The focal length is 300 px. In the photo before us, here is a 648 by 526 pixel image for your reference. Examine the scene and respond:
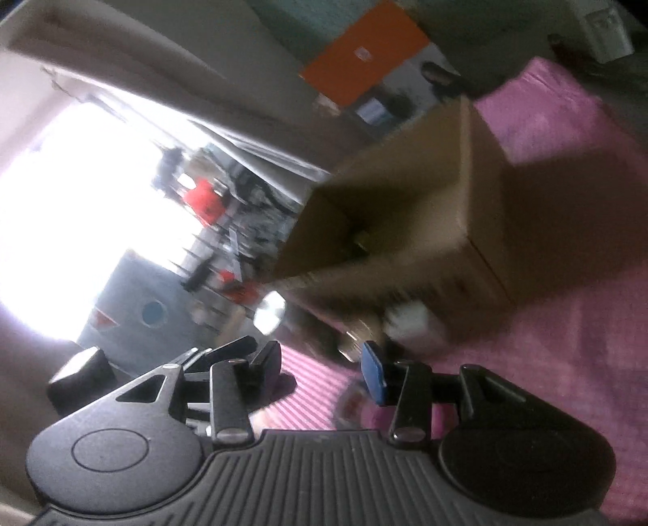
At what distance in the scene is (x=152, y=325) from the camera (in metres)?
1.937

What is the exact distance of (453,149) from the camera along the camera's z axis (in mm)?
331

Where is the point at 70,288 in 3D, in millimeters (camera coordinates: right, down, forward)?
(-1844, 92, 1650)

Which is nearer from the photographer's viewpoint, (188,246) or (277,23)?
(277,23)

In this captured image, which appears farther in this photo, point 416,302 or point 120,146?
point 120,146

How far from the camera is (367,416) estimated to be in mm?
277

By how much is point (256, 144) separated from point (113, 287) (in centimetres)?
150.5

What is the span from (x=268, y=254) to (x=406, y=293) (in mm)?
1835

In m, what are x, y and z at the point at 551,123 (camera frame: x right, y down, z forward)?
(0.301, -0.201, 0.273)

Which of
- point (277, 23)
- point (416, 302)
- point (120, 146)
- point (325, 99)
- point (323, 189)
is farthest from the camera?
point (120, 146)

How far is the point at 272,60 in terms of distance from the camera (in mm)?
1293

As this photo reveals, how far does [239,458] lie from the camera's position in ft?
0.164

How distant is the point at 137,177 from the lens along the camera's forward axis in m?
2.117

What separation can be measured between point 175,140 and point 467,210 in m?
2.823

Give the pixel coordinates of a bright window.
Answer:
[81, 202]

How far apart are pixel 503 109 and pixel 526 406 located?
485 mm

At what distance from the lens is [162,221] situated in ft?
7.154

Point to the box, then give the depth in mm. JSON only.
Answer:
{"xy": [404, 225], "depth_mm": 422}

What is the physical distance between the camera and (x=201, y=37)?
102.8 cm
